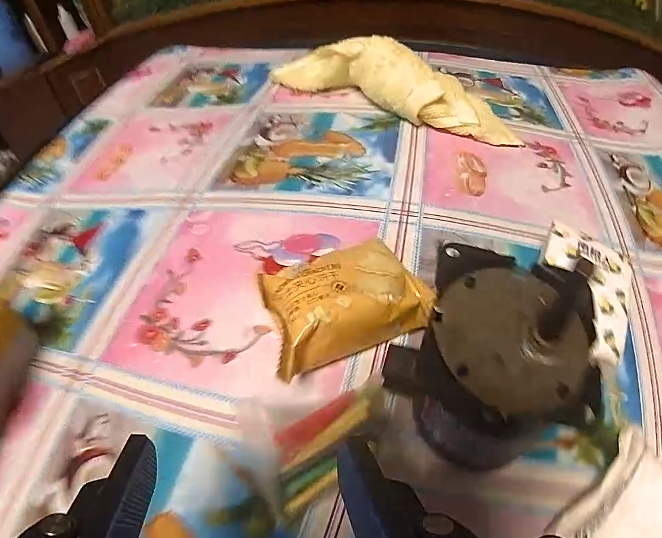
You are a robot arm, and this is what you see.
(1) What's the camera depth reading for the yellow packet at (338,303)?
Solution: ~163 mm
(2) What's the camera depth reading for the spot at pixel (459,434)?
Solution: ~124 mm
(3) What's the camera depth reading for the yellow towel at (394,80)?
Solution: ~310 mm
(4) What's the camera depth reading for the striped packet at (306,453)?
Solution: ~138 mm
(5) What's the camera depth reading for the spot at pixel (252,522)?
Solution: ~134 mm
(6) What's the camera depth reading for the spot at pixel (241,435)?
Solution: ~159 mm
